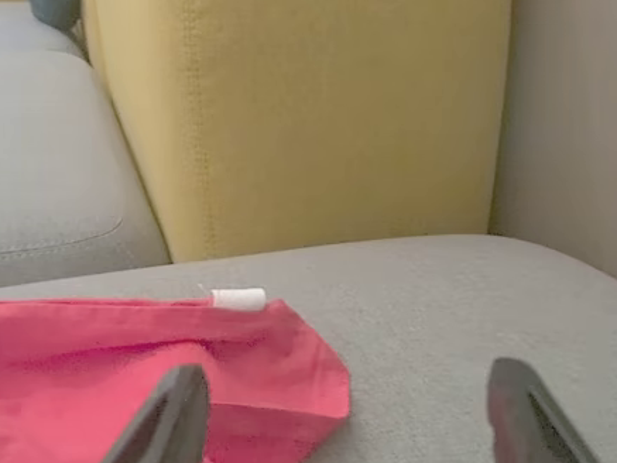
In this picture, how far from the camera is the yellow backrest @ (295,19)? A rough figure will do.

22 inches

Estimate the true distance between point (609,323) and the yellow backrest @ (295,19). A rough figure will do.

13 inches

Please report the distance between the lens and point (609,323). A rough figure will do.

16 inches

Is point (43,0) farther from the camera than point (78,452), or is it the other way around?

point (43,0)

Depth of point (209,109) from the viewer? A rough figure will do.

23 inches

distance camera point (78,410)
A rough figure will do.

11 inches

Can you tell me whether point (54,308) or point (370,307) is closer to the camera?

point (54,308)

